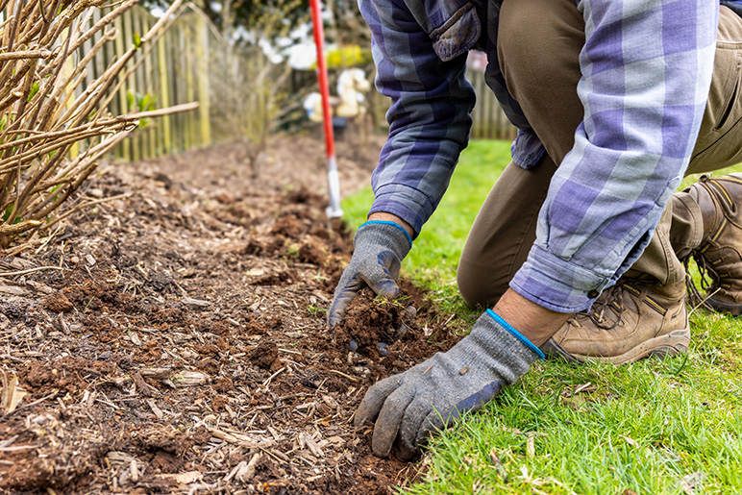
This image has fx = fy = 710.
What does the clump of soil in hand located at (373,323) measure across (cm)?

9.8 centimeters.

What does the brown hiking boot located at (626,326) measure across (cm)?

9.9 centimeters.

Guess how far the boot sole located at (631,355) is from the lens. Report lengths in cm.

89.9 centimeters.

